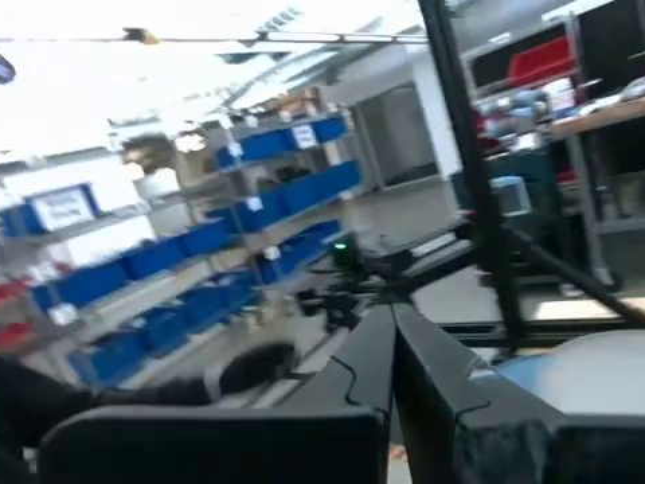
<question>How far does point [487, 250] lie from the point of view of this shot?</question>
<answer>76.6 centimeters.</answer>
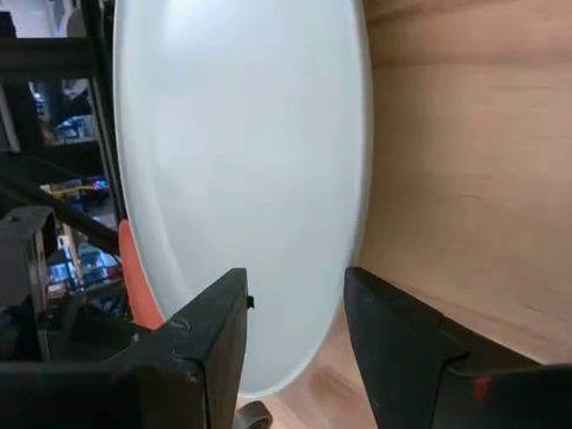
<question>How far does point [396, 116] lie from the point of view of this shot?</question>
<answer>10.3 centimeters.</answer>
